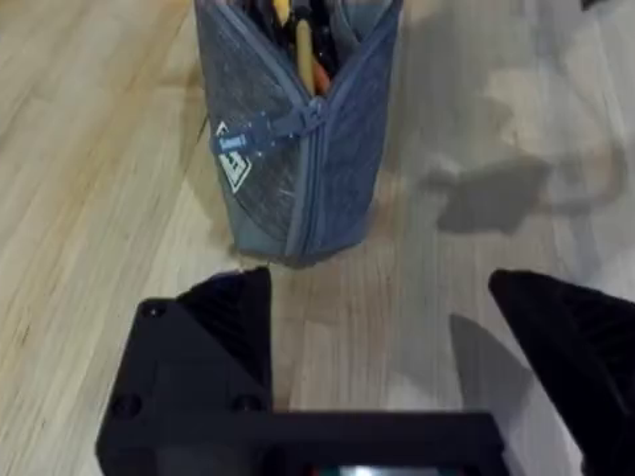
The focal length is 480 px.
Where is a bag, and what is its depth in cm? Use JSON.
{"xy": [298, 143], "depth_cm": 22.1}
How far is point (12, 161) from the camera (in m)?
0.323
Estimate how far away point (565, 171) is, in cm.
30.6
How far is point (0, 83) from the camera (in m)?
0.363
